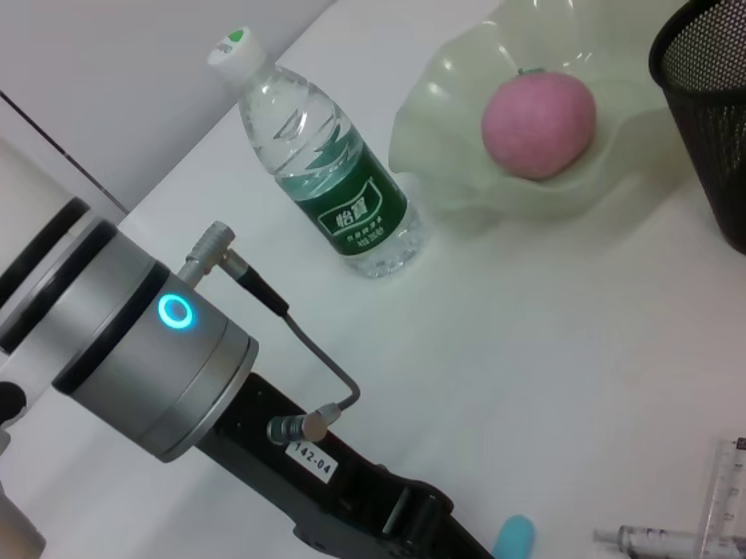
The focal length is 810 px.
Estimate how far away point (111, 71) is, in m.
0.876
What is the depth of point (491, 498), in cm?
39.0
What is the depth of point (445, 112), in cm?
56.5
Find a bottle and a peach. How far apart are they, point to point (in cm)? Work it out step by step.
Bottle: at (322, 168), depth ≈ 48.6 cm
Peach: at (538, 123), depth ≈ 47.2 cm
Gap across the image ≈ 12.8 cm
Depth gap = 48.6 − 47.2 = 1.4 cm
Distance = √(gap across the image² + depth gap²) = √(12.8² + 1.4²) = 12.9 cm
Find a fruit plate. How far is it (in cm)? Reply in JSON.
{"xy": [449, 168], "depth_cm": 52.4}
